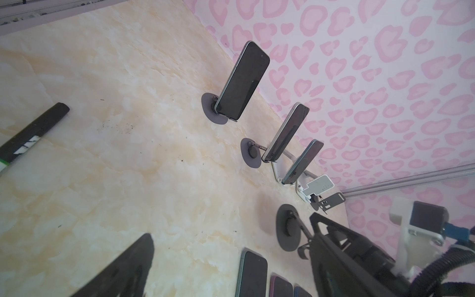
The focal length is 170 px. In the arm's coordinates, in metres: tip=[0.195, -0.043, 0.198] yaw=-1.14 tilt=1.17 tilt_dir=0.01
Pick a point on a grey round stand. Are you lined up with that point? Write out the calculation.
Grey round stand: at (208, 98)
Spot straight below the gripper: (130, 248)
Error right in the image ~ 0.091 m
Error up in the image ~ 0.309 m
Image right, in the arm's axes = (cos(yaw), sin(yaw)) = (cos(-1.14), sin(-1.14)) = (0.418, -0.909)
Image up, in the arm's axes = (-sin(yaw), cos(yaw)) = (0.909, 0.418)
Move = error right * image right + error up * image up = 0.091 * (0.418, -0.909) + 0.309 * (0.909, 0.418) = (0.319, 0.046) m
Target = tip + move = (0.195, -0.043) + (0.319, 0.046) = (0.514, 0.003) m
Distance to move = sqrt(0.319**2 + 0.046**2) = 0.322 m
Lined up (within 0.02 m)? 0.322 >= 0.02, so no
